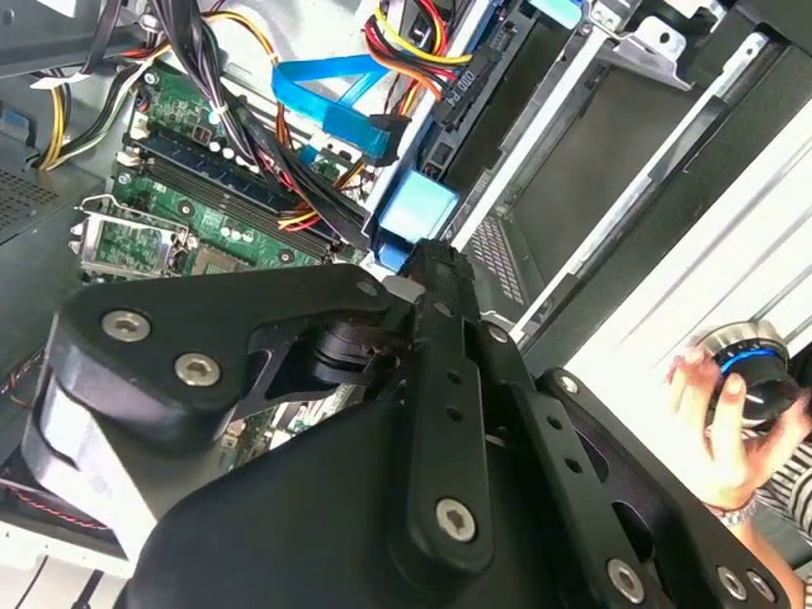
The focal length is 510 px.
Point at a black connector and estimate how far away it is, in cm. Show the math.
Position in the image: (470, 83)
Edge pixels: (439, 123), (494, 49)
Size in the image = sqrt((494 - 439)**2 + (123 - 49)**2) = 92 px
Actual size ~ 3.1 cm
Distance = focal length * actual size / size in the image = 510 * 3.1 / 92 = 17.2 cm
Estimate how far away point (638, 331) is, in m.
0.414
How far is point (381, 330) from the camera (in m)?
0.109
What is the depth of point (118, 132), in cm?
32.9
